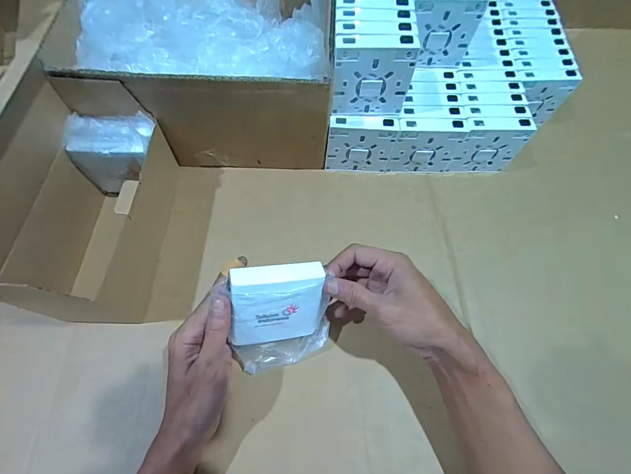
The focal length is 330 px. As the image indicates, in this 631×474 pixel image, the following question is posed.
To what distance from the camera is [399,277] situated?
29.7cm

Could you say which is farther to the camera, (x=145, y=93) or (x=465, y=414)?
(x=145, y=93)

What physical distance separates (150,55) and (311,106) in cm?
21.1

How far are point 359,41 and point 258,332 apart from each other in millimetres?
309

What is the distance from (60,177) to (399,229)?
0.404 metres

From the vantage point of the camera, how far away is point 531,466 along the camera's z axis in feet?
0.857

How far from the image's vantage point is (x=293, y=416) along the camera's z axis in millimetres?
342

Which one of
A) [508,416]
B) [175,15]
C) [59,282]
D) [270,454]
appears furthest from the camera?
[175,15]

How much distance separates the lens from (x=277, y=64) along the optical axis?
38.8 cm

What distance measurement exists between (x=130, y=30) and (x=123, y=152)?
0.153 m

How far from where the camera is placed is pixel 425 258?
424 mm

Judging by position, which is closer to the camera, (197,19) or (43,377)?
(43,377)

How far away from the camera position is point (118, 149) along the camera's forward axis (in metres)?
0.365

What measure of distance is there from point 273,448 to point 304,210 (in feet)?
0.941

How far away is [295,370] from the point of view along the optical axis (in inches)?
14.11

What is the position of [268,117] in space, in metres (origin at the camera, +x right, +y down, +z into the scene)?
(-0.055, -0.139, 0.380)

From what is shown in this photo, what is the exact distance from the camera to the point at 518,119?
415mm

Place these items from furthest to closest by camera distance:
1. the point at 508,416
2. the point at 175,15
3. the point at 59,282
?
the point at 175,15, the point at 59,282, the point at 508,416

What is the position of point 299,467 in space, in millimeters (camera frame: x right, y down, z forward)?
(-16, 226, 322)

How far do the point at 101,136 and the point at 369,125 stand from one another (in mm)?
300

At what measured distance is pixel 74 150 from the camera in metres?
0.361

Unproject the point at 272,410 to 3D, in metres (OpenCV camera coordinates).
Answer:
(-0.045, 0.181, 0.342)

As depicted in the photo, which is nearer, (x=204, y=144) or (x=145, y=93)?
(x=145, y=93)
